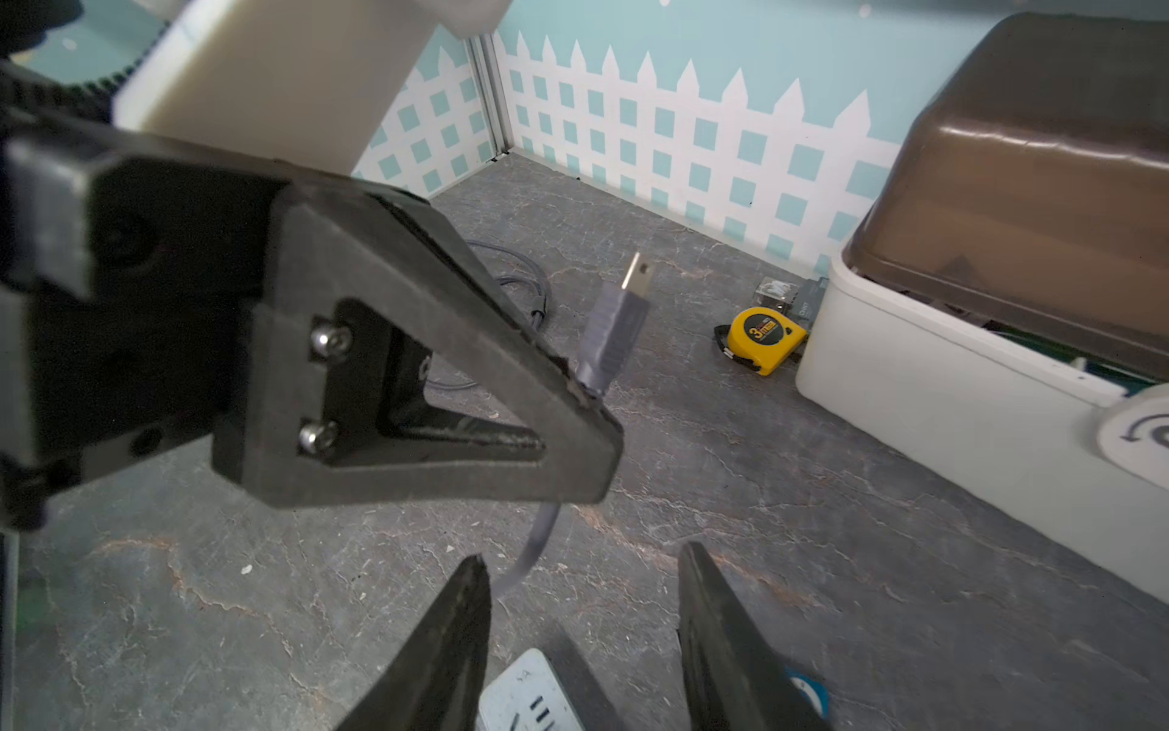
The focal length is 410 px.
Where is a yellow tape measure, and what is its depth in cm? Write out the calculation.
Location: (761, 339)
Edges: (740, 362), (775, 310)
Size in pixels = √((775 − 740)² + (362 − 310)²) = 63 px
Physical size ≈ 6.0 cm
Distance = focal length × physical size / size in pixels = 410 × 6.0 / 63 = 39.0 cm
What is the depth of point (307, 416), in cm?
8.5
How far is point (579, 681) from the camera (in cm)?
25.8
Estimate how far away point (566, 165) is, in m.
0.700
